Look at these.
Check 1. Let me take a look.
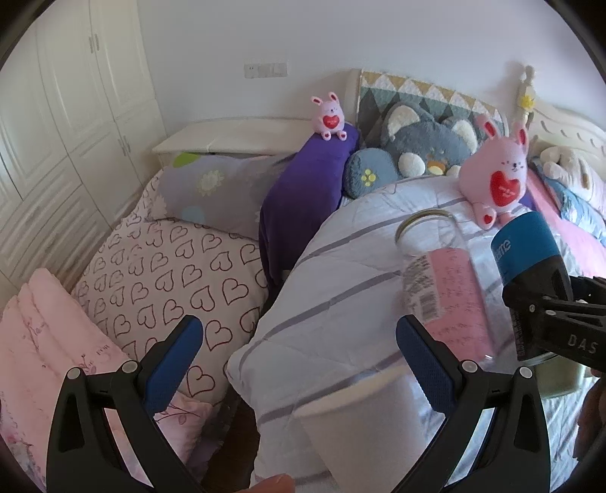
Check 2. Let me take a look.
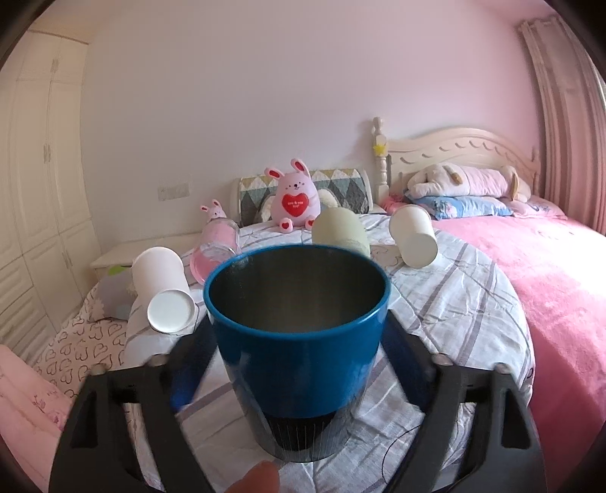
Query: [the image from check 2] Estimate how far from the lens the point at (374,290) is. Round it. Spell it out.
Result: Eight centimetres
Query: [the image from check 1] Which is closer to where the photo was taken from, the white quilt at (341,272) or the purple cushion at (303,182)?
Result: The white quilt
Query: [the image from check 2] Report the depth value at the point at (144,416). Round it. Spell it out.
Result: Four centimetres
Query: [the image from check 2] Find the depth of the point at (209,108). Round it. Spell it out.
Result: One hundred sixteen centimetres
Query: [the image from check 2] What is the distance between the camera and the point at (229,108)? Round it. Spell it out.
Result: One hundred sixteen centimetres
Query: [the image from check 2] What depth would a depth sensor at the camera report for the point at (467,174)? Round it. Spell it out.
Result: One hundred six centimetres
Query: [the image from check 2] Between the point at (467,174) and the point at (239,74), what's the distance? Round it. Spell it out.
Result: One hundred forty-seven centimetres
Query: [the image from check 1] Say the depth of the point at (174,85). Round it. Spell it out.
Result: One hundred twelve centimetres
